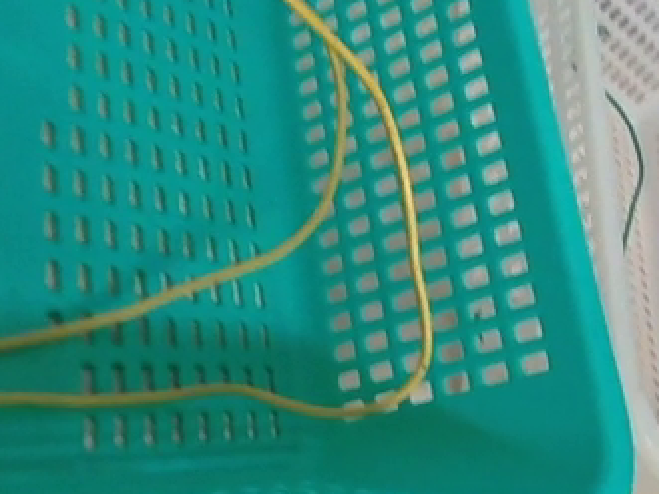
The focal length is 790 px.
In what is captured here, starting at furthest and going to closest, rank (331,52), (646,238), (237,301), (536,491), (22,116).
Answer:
1. (646,238)
2. (331,52)
3. (237,301)
4. (22,116)
5. (536,491)

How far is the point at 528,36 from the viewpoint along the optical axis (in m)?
0.260

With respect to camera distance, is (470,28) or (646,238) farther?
(646,238)

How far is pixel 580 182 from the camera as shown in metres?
0.270

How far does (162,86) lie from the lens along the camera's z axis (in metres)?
0.286

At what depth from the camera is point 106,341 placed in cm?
24.0

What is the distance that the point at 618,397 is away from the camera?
0.220 metres

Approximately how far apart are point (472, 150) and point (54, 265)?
133 mm

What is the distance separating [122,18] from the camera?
11.25 inches

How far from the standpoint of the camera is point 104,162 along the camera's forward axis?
260 millimetres

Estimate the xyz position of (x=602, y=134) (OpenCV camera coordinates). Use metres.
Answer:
(0.098, -0.040, 0.272)

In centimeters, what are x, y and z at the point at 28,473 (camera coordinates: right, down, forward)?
(-7.8, 5.9, 21.4)

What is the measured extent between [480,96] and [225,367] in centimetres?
12.3

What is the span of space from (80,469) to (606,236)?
17.4 centimetres

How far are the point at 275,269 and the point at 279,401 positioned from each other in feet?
0.160

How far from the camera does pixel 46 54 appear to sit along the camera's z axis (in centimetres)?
26.1

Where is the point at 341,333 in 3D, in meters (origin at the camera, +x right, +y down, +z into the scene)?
(0.005, 0.030, 0.277)

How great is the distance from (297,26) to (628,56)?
0.281m

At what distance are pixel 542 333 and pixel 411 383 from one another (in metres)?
0.048

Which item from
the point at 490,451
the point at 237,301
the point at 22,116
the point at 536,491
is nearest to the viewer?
the point at 536,491

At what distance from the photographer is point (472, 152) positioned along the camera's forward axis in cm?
25.8

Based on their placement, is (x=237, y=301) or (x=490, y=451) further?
(x=237, y=301)

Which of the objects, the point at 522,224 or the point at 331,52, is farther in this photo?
the point at 331,52
